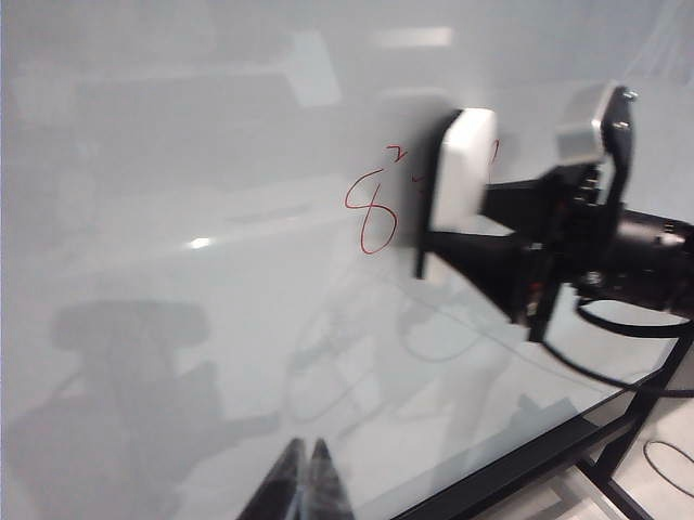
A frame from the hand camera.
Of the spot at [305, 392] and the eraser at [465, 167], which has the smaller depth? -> the eraser at [465, 167]
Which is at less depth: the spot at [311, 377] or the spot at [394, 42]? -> the spot at [394, 42]
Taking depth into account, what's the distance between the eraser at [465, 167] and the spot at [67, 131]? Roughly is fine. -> 9 in
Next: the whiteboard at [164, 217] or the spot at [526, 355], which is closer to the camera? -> the whiteboard at [164, 217]
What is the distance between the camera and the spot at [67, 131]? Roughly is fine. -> 9 in
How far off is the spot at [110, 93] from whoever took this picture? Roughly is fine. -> 9 in
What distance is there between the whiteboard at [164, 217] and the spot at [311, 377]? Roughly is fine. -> 7 in
